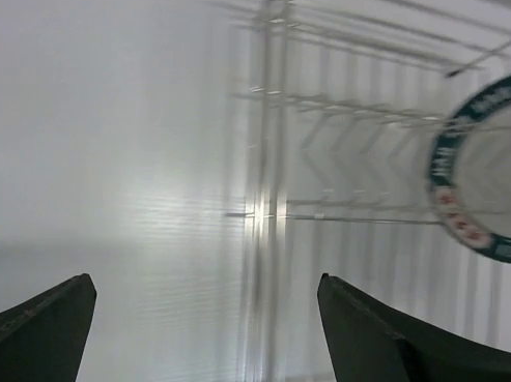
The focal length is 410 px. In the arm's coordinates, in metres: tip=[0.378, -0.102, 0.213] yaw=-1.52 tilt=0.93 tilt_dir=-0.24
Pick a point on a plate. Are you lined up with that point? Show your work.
Plate: at (489, 163)
Spot straight below the gripper: (127, 258)
Error right in the image: about 0.349 m
Error up in the image: about 0.089 m
Image right, in the arm's axes = (cos(yaw), sin(yaw)) = (cos(-1.52), sin(-1.52)) = (0.051, -0.999)
Image up, in the arm's axes = (-sin(yaw), cos(yaw)) = (0.999, 0.051)
Move = error right * image right + error up * image up = 0.349 * (0.051, -0.999) + 0.089 * (0.999, 0.051) = (0.107, -0.344) m
Target = tip + move = (0.378, -0.102) + (0.107, -0.344) = (0.485, -0.446) m
Distance to move = sqrt(0.107^2 + (-0.344)^2) = 0.360 m
Lined up (within 0.02 m)? 0.360 >= 0.02, so no
